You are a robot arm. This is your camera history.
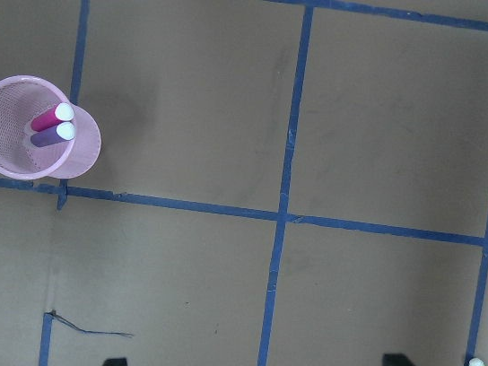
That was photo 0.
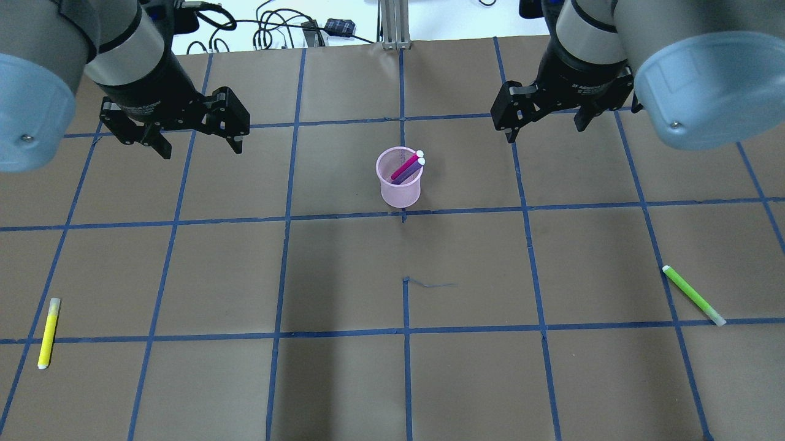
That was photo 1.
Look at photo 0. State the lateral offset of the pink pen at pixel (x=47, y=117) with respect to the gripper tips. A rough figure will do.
left by 166 millimeters

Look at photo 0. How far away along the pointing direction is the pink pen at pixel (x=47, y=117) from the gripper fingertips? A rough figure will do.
roughly 222 millimeters

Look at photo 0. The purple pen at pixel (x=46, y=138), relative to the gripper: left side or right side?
left

